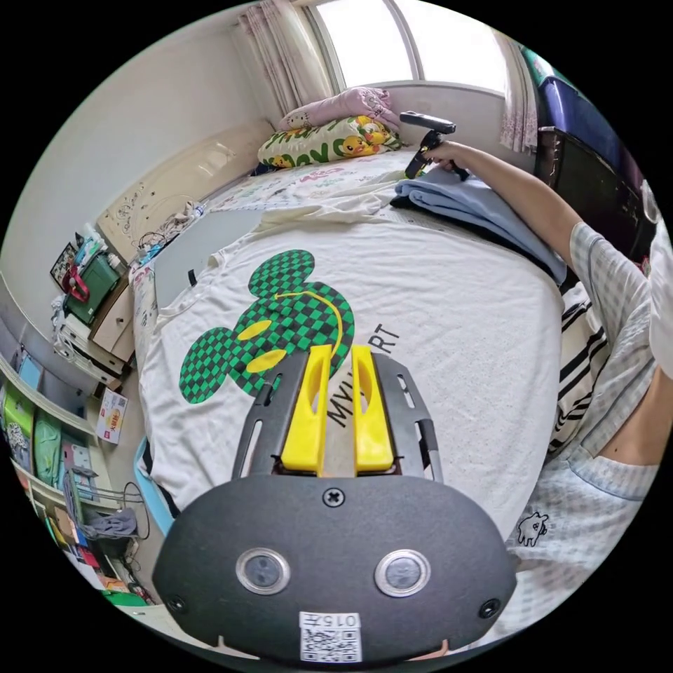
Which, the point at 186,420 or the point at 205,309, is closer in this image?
the point at 186,420

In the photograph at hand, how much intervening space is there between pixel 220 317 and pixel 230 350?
0.125m

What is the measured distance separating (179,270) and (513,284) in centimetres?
122.3

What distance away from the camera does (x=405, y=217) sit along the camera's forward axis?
1.683 feet

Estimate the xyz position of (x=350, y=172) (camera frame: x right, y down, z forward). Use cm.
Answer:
(5.9, -103.6, 93.3)

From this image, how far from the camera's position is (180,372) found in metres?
0.379

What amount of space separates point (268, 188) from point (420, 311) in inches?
61.68

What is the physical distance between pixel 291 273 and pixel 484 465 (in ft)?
1.680

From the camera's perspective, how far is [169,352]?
425 mm

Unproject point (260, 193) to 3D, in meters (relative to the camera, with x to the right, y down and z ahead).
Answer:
(-0.599, -1.107, 1.150)

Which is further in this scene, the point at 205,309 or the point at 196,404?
the point at 205,309

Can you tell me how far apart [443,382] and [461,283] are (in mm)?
204

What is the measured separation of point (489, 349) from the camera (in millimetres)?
252

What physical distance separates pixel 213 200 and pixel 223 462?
276.6 centimetres

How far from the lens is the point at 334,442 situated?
0.233m

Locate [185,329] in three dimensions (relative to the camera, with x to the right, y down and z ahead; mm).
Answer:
(-435, -34, 450)

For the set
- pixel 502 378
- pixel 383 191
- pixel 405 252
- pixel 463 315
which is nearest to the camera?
pixel 502 378

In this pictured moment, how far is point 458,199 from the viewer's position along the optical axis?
413mm

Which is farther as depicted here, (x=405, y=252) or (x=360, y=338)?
(x=405, y=252)

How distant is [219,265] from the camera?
57.0 cm

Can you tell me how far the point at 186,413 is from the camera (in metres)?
0.319

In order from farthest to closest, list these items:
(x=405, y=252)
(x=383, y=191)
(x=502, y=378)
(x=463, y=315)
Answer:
(x=383, y=191)
(x=405, y=252)
(x=463, y=315)
(x=502, y=378)

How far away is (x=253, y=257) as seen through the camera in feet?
1.744
